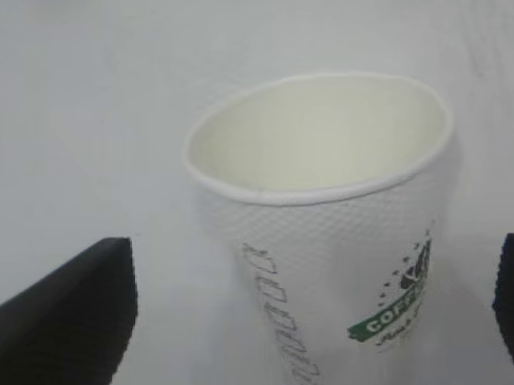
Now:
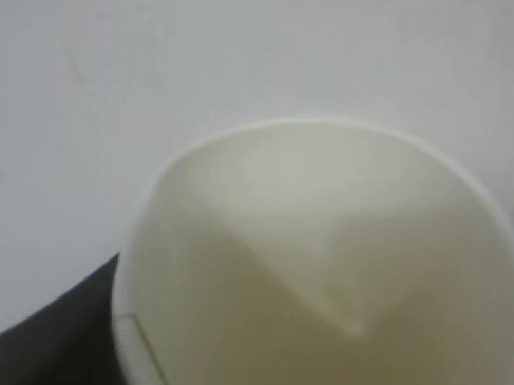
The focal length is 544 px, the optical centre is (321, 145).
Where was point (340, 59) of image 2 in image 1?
[299, 29]
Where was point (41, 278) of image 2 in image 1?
[96, 235]
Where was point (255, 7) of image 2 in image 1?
[238, 1]
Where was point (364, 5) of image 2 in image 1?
out of view
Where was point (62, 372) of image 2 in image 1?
on the gripper
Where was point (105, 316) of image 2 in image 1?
on the gripper
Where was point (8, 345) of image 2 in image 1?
on the gripper
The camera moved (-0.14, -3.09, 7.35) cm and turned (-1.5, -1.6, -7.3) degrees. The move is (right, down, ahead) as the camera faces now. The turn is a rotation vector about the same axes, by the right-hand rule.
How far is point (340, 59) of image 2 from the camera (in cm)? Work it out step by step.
In image 1: (299, 29)
Lens distortion: small
Corrected for the turn = (299, 29) rotated by (1.5, 1.6, 7.3) degrees = (330, 13)
Shift in y = 13 - 59 = -46 px
Pixels from centre = 13 - 145 = -132 px
Depth = (focal length × move down - pixels from centre × move ahead) / shift = (544 × (-3.09) - (-132) × 7.35) / (-46) = (-1680.96 - (-970.2)) / (-46) = -710.76 / (-46) = 15.5 cm
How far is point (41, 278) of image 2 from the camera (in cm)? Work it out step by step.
In image 1: (96, 235)
Lens distortion: small
Corrected for the turn = (96, 235) rotated by (1.5, 1.6, 7.3) degrees = (106, 192)
Shift in y = 192 - 278 = -86 px
Pixels from centre = 192 - 145 = 47 px
Depth = (focal length × move down - pixels from centre × move ahead) / shift = (544 × (-3.09) - 47 × 7.35) / (-86) = (-1680.96 - 345.45) / (-86) = -2026.41 / (-86) = 23.6 cm
